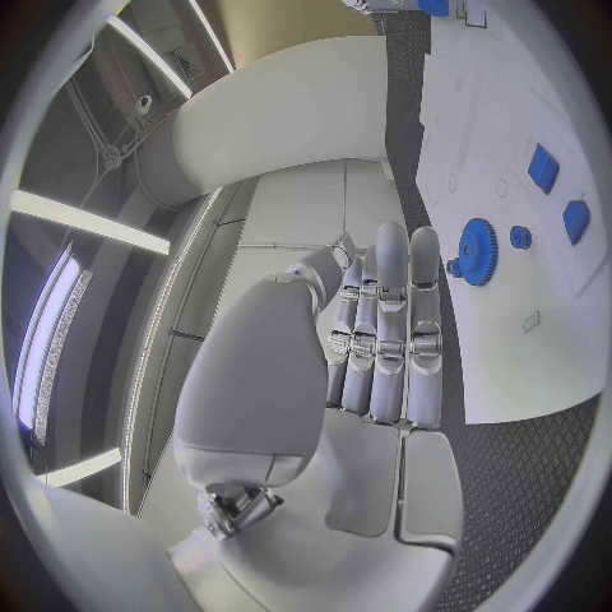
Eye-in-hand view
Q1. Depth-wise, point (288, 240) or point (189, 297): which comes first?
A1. point (288, 240)

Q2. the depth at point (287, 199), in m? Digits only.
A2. 1.5

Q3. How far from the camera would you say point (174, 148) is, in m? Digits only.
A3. 1.0

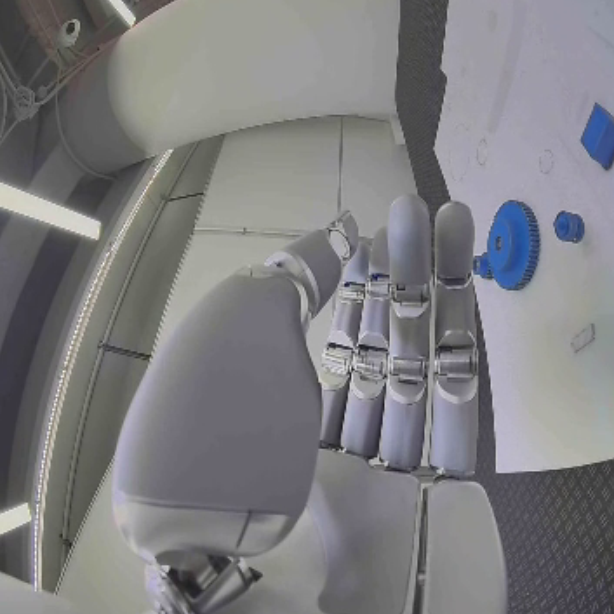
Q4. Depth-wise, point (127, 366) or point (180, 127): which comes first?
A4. point (180, 127)

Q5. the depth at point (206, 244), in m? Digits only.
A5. 1.4

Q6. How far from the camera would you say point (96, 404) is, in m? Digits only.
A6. 1.4

